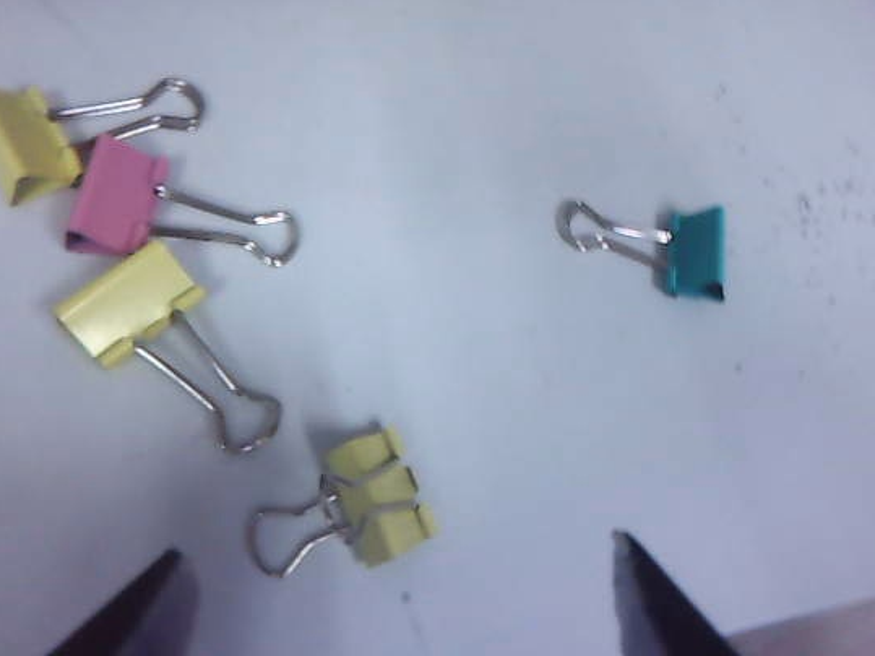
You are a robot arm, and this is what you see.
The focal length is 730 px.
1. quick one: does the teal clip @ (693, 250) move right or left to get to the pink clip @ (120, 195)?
left
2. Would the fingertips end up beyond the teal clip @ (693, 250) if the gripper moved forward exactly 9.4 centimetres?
no
